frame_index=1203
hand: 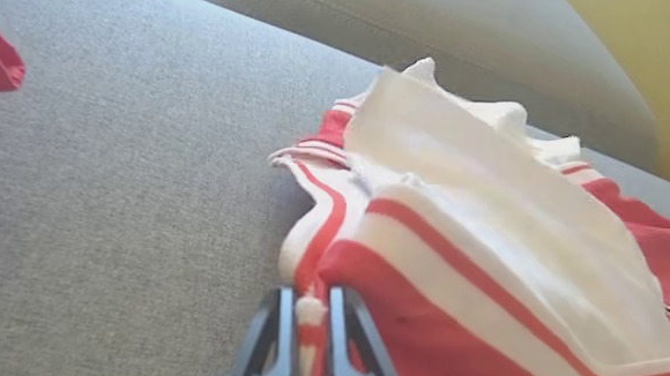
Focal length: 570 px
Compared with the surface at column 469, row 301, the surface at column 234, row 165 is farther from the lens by 0.102 m.
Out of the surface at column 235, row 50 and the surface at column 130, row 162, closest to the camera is the surface at column 130, row 162.
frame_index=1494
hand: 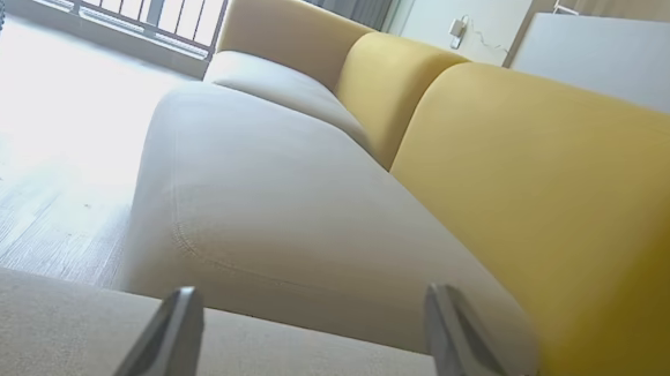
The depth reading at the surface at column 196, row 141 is 0.961 m.
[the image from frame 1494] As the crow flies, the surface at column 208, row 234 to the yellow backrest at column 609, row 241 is 0.544 m.
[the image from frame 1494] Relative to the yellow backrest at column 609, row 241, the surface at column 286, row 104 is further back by 1.007 m.
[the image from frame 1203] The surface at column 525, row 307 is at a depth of 0.132 m.
